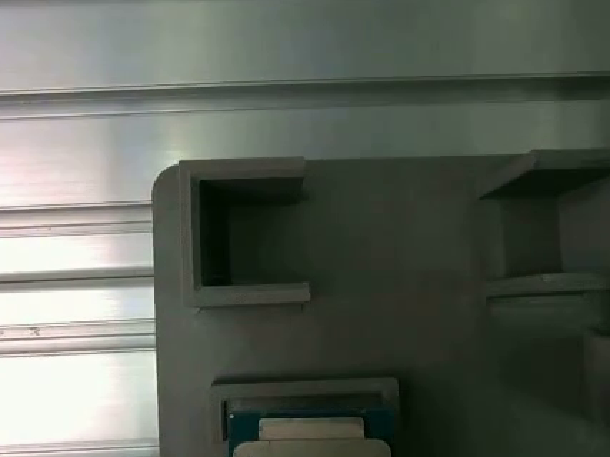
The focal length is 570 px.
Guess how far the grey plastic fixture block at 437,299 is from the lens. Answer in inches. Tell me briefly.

7.3 inches or so.

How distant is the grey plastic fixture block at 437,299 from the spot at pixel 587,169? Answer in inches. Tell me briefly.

About 2.3 inches.

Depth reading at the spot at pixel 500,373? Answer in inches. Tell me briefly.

Estimated at 7.3 inches.

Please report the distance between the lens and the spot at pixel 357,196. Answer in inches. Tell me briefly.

7.4 inches.

